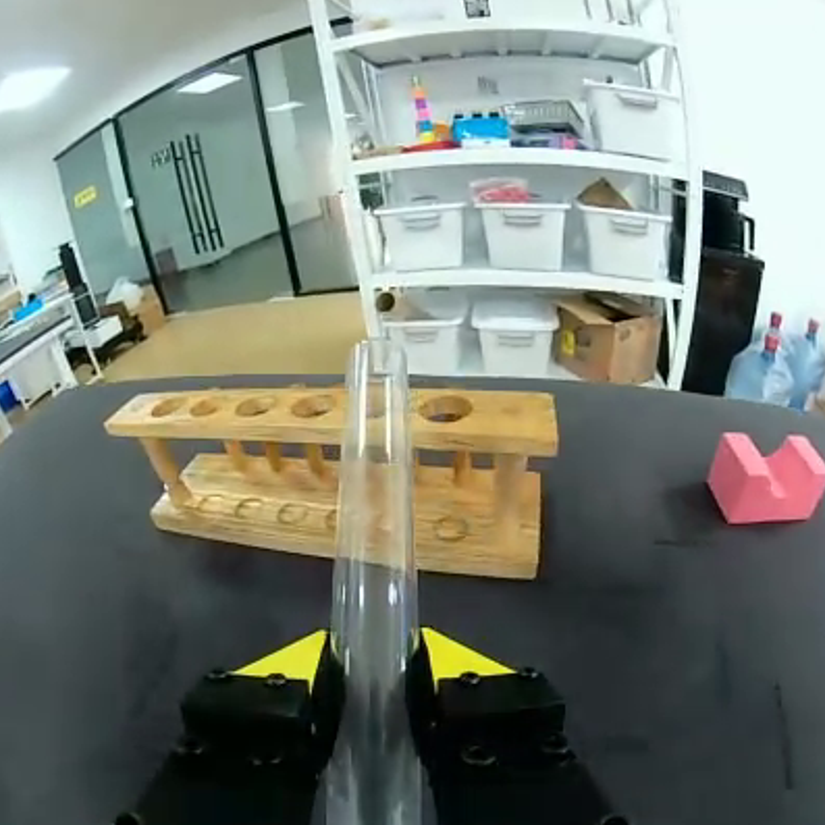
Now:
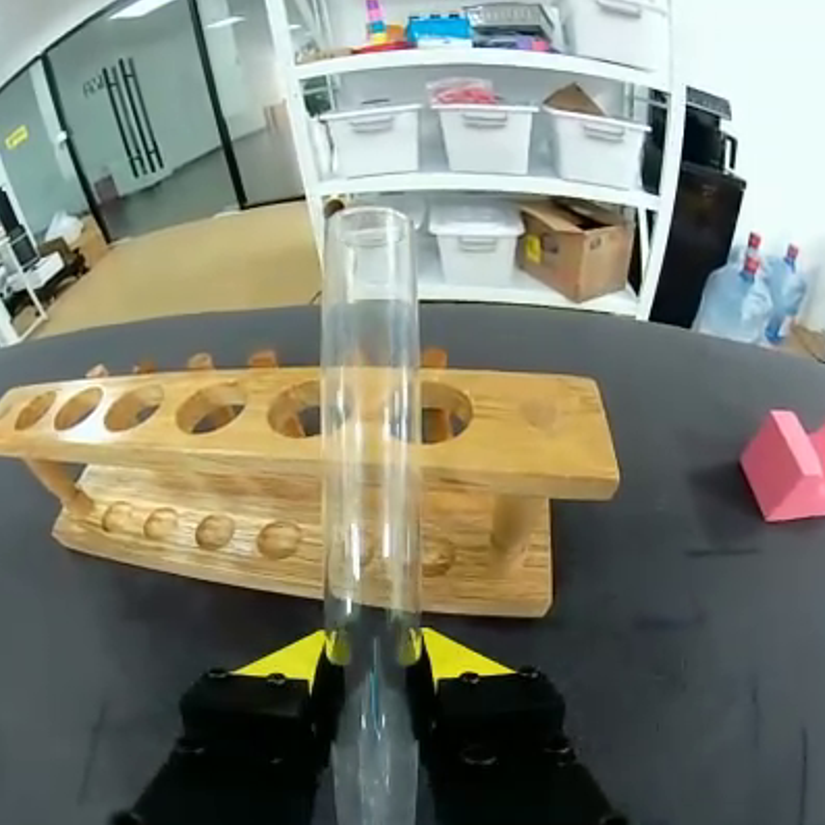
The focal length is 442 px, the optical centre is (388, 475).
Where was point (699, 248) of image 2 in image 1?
[725, 333]
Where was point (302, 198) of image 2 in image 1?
[355, 289]
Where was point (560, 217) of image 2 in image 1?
[592, 310]
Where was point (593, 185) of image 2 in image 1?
[622, 279]
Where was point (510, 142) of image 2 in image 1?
[545, 239]
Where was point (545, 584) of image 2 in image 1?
[534, 550]
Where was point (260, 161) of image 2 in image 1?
[315, 249]
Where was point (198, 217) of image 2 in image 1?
[253, 299]
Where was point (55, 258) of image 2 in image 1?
[114, 321]
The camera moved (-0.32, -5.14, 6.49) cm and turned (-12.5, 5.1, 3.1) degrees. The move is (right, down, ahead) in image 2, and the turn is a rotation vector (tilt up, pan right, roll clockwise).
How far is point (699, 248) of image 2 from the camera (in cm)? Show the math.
In image 1: (725, 333)
Lens distortion: too large to triangulate
Depth ≈ 114.3 cm
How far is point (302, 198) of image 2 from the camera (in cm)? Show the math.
In image 1: (355, 289)
Lens distortion: too large to triangulate
Depth ≈ 281.5 cm
